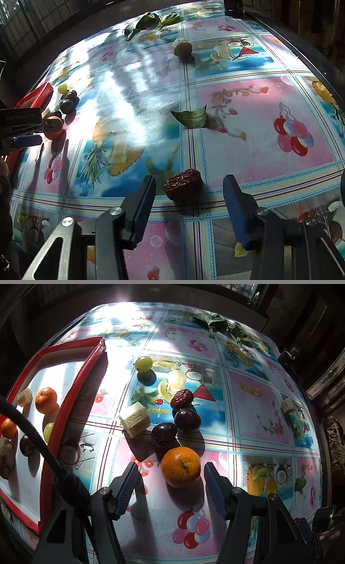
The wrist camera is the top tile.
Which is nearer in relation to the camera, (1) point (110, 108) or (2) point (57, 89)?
(1) point (110, 108)

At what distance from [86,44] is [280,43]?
64.7cm

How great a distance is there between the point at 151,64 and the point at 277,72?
0.199 m

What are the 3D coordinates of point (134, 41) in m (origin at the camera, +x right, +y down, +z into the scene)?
(-0.102, -0.250, 0.373)

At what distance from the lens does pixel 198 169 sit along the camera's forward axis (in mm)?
137

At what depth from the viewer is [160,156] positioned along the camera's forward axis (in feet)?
0.510

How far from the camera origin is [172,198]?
0.117 meters

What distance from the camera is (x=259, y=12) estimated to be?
330 mm

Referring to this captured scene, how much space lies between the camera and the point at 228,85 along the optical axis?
18.7 centimetres

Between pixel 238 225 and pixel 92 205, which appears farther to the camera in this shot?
pixel 92 205

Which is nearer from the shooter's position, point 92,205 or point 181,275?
point 181,275

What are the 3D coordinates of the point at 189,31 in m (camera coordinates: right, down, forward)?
(0.032, -0.242, 0.323)

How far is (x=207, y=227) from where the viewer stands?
107mm

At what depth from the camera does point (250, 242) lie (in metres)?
0.059

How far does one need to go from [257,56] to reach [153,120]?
183mm

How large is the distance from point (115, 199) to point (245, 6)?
0.579 meters

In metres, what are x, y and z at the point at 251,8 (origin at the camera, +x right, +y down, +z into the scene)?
(0.227, -0.398, 0.353)

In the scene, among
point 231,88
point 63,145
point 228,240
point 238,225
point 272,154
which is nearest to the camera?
point 238,225

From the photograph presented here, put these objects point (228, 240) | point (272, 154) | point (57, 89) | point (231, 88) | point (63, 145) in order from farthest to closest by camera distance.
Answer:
point (57, 89), point (63, 145), point (231, 88), point (272, 154), point (228, 240)

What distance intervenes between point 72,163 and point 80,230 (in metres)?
0.142

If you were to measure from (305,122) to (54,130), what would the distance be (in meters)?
0.308

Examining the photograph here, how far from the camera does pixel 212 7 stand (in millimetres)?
416

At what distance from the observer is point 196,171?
12.0 cm
